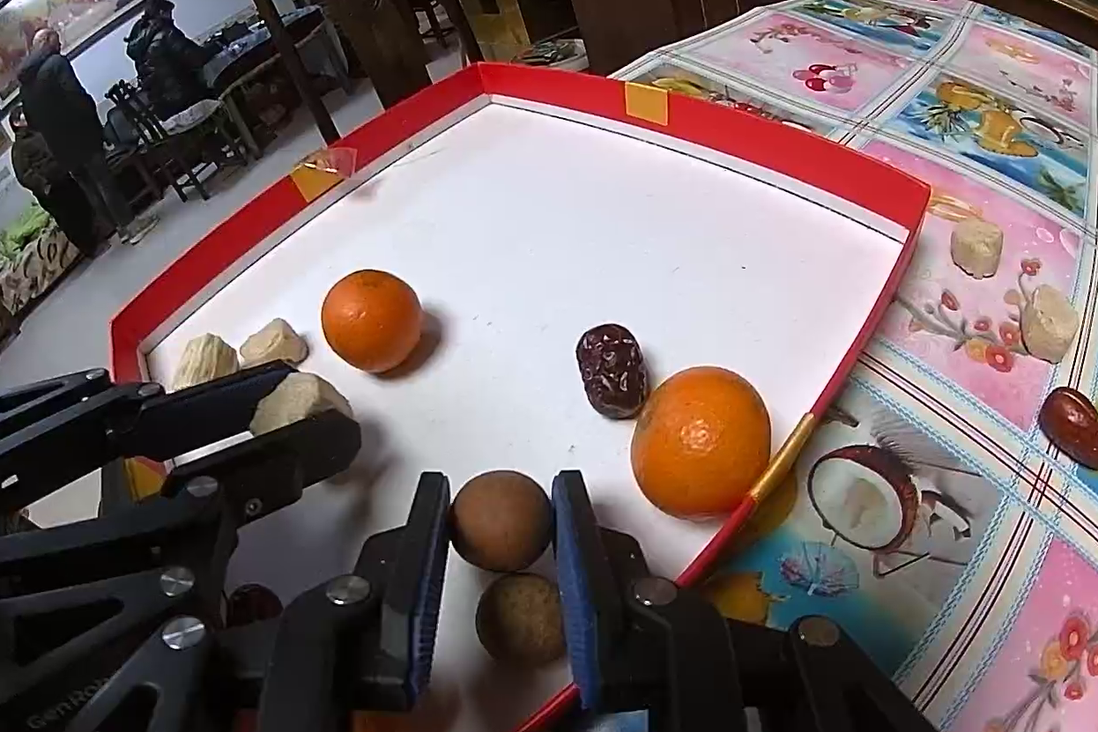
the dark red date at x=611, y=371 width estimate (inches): 0.7
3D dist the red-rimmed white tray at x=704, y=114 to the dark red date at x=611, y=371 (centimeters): 13.7
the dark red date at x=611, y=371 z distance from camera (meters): 0.140
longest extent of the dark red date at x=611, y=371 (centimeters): 2.6
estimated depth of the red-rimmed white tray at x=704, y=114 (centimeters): 20.3
